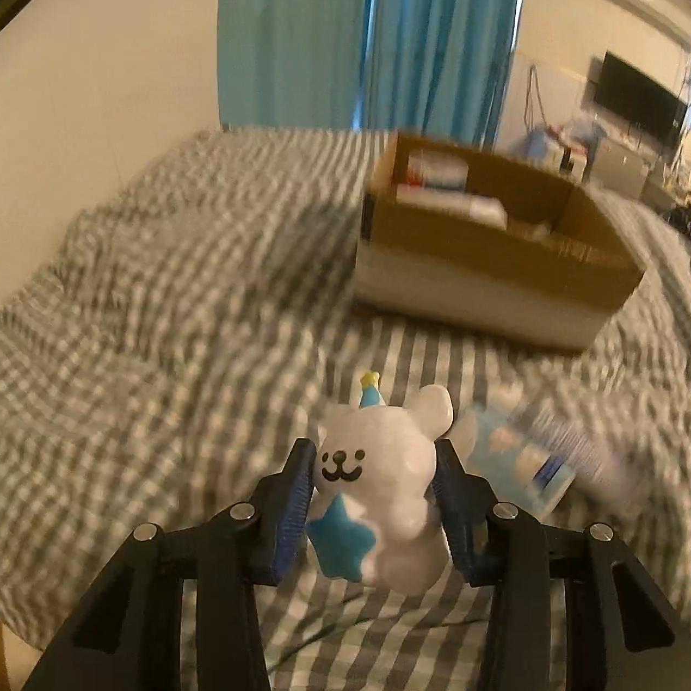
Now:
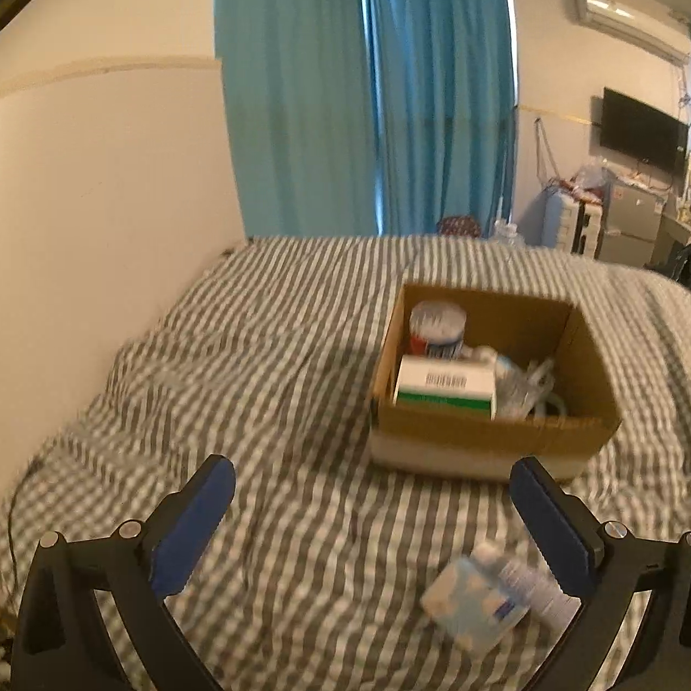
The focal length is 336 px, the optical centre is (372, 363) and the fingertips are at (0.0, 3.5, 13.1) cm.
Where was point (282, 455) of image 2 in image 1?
[243, 293]
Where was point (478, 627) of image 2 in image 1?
[515, 497]
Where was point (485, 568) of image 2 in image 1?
[511, 420]
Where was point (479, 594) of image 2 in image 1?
[509, 453]
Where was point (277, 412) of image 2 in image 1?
[241, 258]
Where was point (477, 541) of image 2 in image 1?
[491, 395]
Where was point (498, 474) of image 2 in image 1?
[506, 322]
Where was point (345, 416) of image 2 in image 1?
[323, 254]
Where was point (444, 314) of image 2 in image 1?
[445, 162]
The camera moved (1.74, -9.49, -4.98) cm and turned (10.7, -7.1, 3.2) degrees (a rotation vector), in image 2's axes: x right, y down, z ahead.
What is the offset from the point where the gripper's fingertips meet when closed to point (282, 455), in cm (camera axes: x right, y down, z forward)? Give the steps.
Match in image 1: (243, 293)
Lens distortion: too large to triangulate
Estimated depth ≈ 32.1 cm
Right of the camera ≈ -9.1 cm
Down from the camera ≈ 9.2 cm
From the fingertips = (right, down, depth) - fingertips = (-9.1, 9.2, 32.1) - (0.0, 3.5, 13.1) = (-9.1, 5.7, 19.0) cm
Between the fingers? no
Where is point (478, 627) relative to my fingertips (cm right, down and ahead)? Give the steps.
Match in image 1: (515, 497)
Lens distortion: too large to triangulate
Estimated depth ≈ 17.1 cm
Right of the camera ≈ 7.4 cm
Down from the camera ≈ 18.3 cm
From the fingertips = (right, down, depth) - fingertips = (7.4, 18.3, 17.1) - (0.0, 3.5, 13.1) = (7.4, 14.8, 4.0) cm
Between the fingers? no
